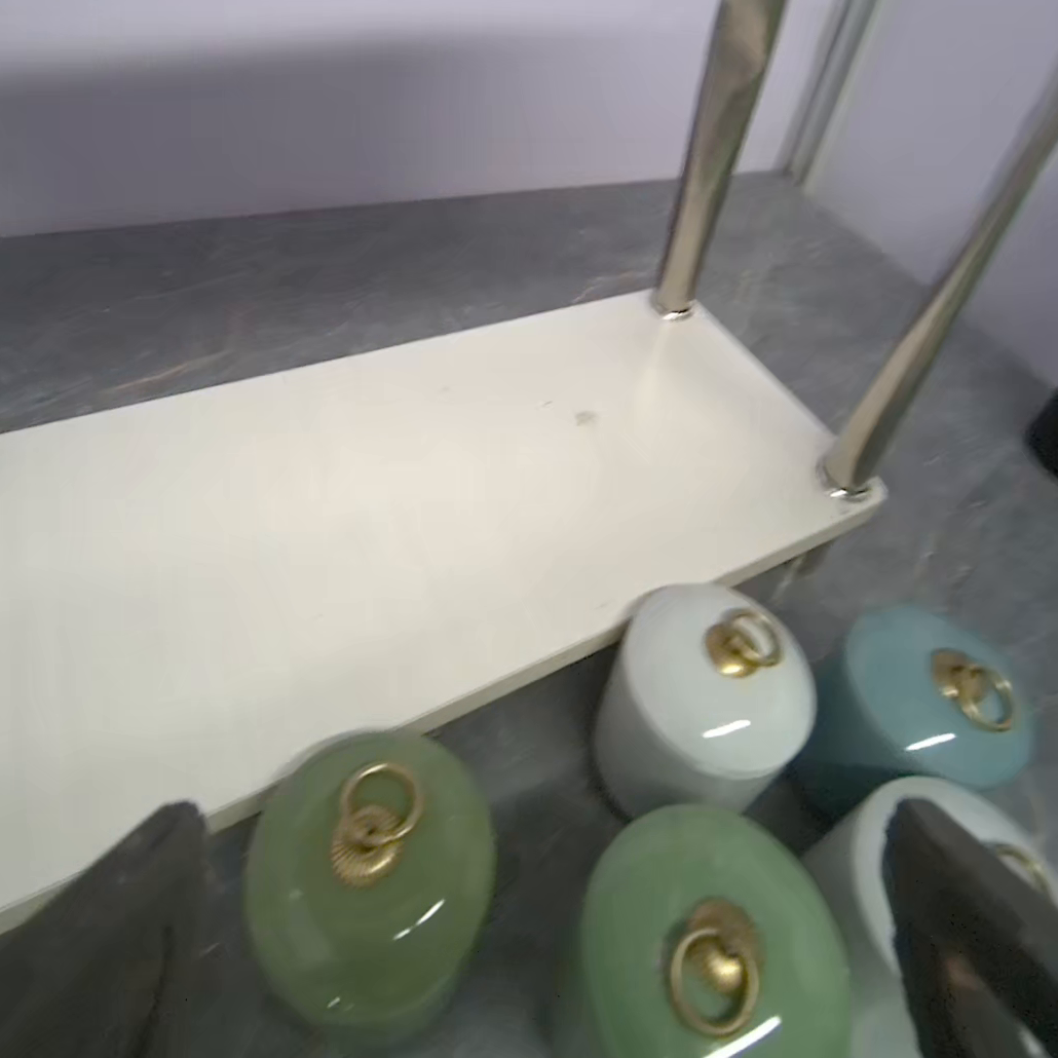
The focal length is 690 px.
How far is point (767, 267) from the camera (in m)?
0.66
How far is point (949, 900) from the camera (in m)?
0.08
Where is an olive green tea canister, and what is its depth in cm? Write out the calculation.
Pixel: (372, 840)
Opposite edges: (252, 836), (478, 933)
Span in pixels = sqrt((478 - 252)**2 + (933 - 836)**2) = 246 px
Physical span ~ 7.2 cm
Distance = focal length * physical span / span in pixels = 690 * 7.2 / 246 = 20.2 cm
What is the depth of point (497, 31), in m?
0.62
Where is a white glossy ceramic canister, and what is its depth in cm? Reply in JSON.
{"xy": [708, 700], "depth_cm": 25.3}
